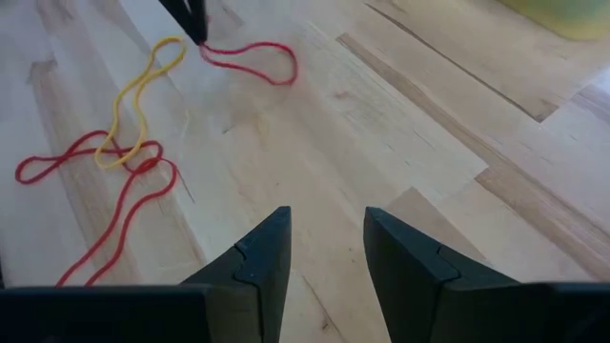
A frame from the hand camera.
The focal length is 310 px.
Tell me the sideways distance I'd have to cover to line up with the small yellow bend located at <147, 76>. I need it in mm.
Left: 158 mm.

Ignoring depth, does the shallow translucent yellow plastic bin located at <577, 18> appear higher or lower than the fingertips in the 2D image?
Higher.

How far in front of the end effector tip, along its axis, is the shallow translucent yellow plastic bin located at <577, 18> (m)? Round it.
0.15 m.

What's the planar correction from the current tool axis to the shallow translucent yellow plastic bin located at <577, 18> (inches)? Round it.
Right: 7 in, up: 3 in.

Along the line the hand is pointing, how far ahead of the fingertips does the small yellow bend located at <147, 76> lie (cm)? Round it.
21 cm.

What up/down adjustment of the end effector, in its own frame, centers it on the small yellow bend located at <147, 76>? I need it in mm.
Up: 36 mm.

